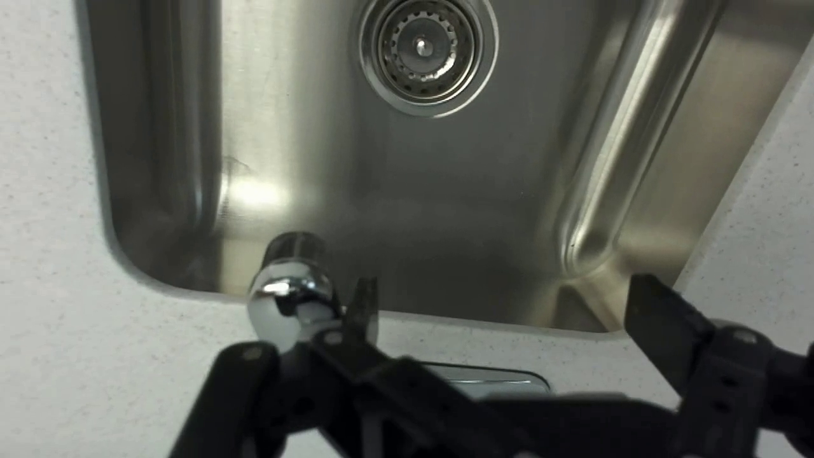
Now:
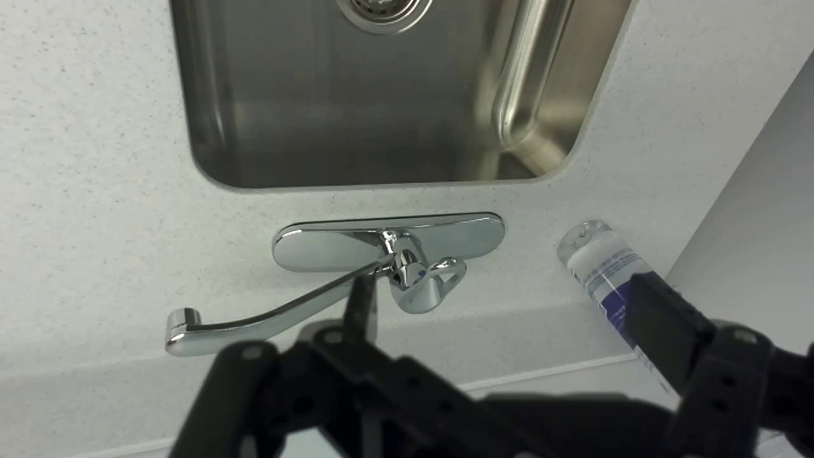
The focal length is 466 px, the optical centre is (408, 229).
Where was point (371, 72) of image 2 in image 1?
[401, 161]
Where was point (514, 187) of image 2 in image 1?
[570, 342]
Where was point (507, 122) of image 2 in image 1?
[574, 245]
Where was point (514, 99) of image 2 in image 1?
[585, 216]
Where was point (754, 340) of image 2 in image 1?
on the gripper
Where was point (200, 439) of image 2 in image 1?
on the gripper
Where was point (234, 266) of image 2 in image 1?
[158, 389]
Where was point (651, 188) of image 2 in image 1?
hidden
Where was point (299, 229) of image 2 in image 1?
hidden
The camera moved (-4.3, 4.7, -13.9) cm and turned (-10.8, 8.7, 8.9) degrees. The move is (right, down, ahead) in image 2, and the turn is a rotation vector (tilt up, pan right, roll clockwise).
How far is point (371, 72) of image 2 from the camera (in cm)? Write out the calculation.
Match in image 1: (401, 161)
Lens distortion: small
Corrected for the turn = (401, 161) rotated by (10.8, -8.7, -8.9) degrees = (309, 74)
Parallax in x = 309 - 371 = -62 px
Pixels from centre = 309 - 408 = -99 px
Depth = (focal length · move right - pixels from centre · move ahead) / parallax = (466 · (-4.3) - (-99) · (-13.9)) / (-62) = (-2003.8 - 1376.1) / (-62) = -3379.9 / (-62) = 54.5 cm
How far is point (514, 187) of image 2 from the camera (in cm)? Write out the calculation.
Match in image 1: (570, 342)
Lens distortion: small
Corrected for the turn = (570, 342) rotated by (10.8, -8.7, -8.9) degrees = (499, 230)
Parallax in y = 230 - 187 = 43 px
Pixels from centre = 230 - 229 = 1 px
Depth = (focal length · move down - pixels from centre · move ahead) / parallax = (466 · 4.7 - 1 · (-13.9)) / 43 = (2190.2 - (-13.9)) / 43 = 2204.1 / 43 = 51.3 cm
